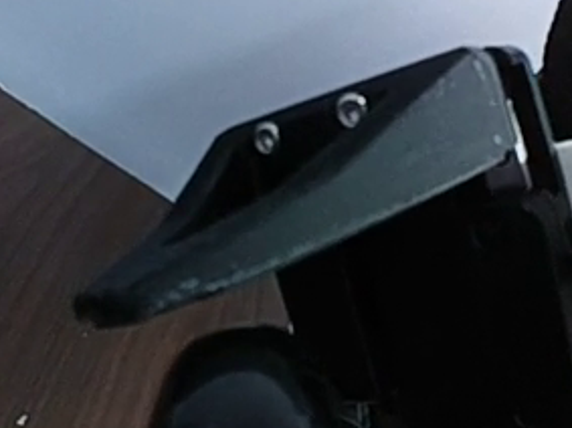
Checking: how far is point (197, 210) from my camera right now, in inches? Maybe 4.7in.
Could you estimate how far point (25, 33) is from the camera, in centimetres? 68.0cm or so.
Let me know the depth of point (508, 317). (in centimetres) I'd say 13.4cm.
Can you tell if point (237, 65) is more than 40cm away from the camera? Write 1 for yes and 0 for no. 1
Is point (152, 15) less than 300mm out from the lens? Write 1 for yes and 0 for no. 0
